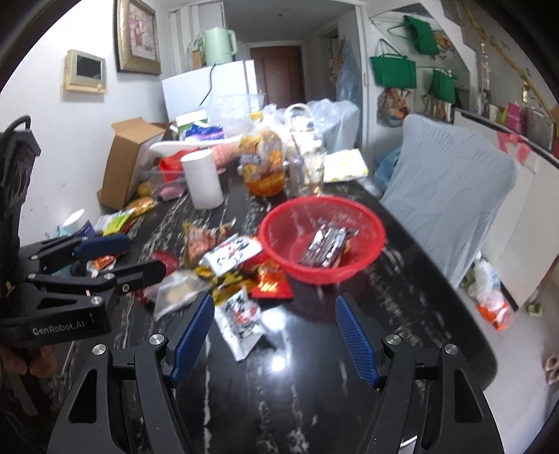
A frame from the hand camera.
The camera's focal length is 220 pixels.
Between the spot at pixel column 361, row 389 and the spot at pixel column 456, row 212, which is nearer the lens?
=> The spot at pixel column 361, row 389
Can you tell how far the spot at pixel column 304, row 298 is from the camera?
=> 276 mm
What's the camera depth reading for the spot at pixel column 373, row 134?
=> 1778 mm
